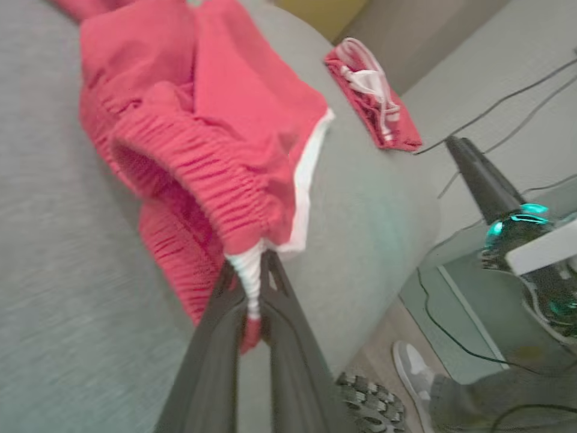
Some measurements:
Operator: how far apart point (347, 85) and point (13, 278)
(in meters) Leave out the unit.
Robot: 0.451
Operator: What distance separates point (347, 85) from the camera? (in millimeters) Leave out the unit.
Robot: 448
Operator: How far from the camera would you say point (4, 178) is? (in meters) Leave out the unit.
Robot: 0.113
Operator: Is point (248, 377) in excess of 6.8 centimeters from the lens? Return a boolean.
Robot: True
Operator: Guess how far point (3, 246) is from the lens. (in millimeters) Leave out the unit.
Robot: 103
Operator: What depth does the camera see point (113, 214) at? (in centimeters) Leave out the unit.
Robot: 14.1
